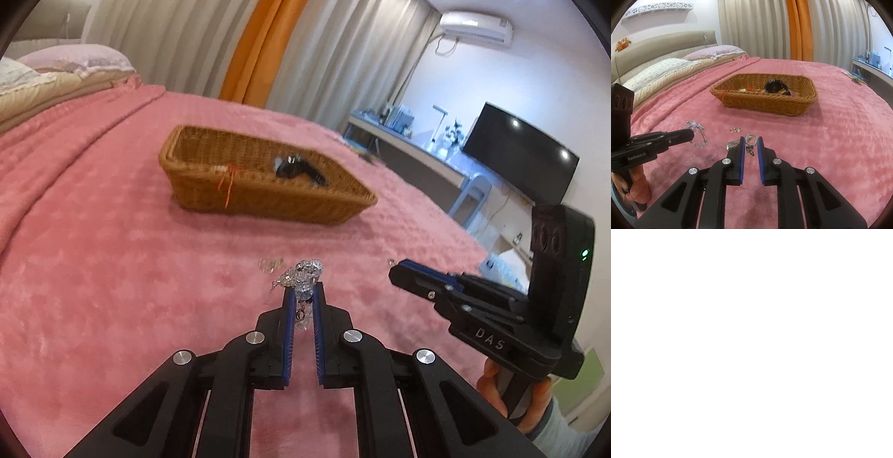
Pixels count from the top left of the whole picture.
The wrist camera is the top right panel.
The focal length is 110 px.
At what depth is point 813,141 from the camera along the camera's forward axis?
7.15 inches

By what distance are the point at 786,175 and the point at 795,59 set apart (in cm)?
205.2

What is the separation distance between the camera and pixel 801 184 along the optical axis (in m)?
0.06

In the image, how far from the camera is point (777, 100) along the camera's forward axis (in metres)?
0.23

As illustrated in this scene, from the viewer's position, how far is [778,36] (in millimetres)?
1492

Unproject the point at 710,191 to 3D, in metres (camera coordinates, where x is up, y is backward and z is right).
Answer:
(-0.046, -0.049, -0.025)

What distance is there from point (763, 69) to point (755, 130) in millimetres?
628

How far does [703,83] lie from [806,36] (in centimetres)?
185.7

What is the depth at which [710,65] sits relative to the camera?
0.79 m

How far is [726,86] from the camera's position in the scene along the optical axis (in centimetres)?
35.9

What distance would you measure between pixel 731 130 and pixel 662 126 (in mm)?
247

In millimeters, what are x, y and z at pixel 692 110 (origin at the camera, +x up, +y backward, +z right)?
(12, -325, -195)

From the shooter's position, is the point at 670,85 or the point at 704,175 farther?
the point at 670,85

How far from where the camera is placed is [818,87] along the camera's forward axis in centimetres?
38.9

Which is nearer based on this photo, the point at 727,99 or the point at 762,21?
the point at 727,99

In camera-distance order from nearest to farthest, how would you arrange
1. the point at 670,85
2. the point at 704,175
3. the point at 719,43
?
the point at 704,175 < the point at 670,85 < the point at 719,43

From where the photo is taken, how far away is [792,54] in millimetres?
1629
